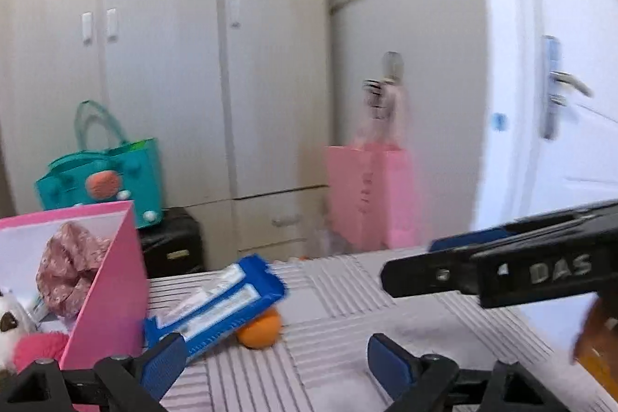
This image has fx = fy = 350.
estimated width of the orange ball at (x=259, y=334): 3.9 cm
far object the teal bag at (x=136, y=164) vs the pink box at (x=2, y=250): the teal bag
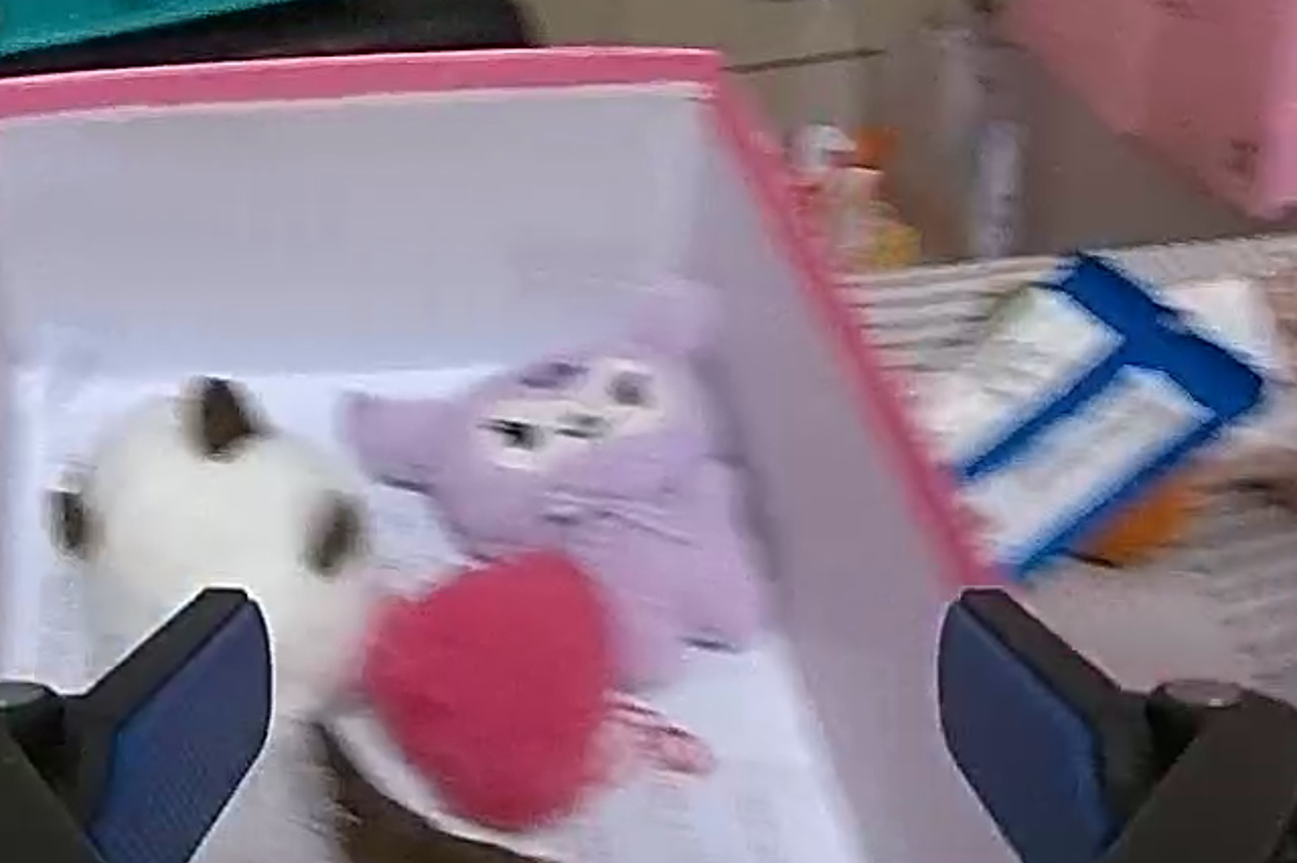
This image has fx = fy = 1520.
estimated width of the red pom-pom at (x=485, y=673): 5.4 cm
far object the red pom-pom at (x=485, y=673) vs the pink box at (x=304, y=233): the pink box
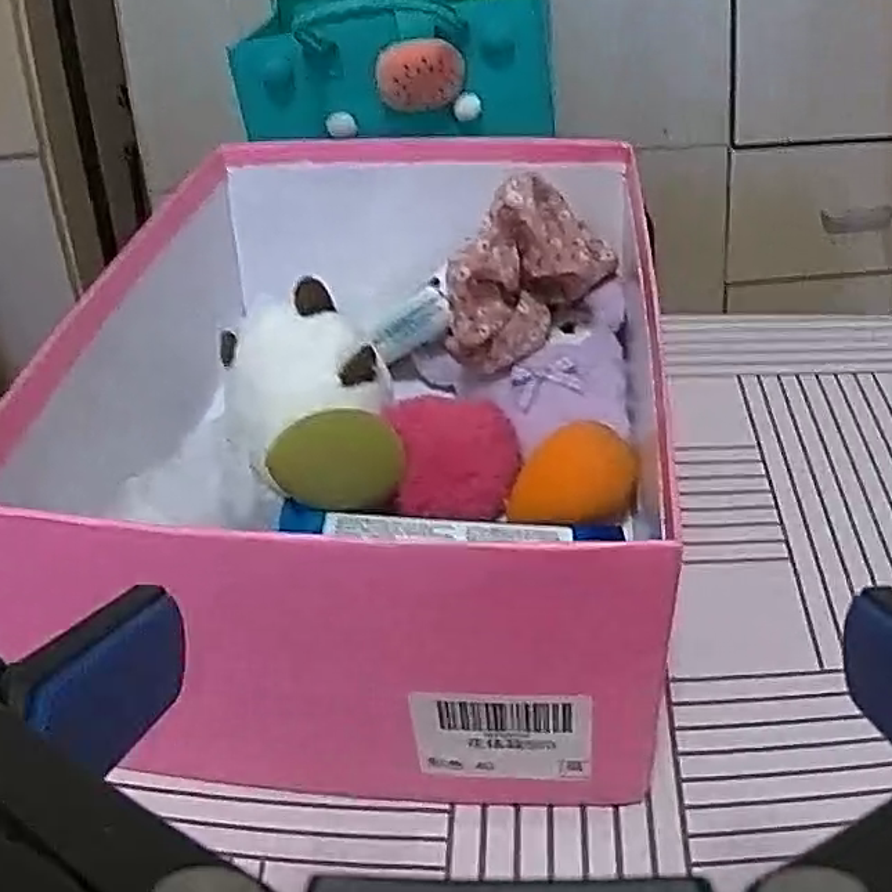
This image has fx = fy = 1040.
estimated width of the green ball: 5.2 cm
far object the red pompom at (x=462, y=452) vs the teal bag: the teal bag
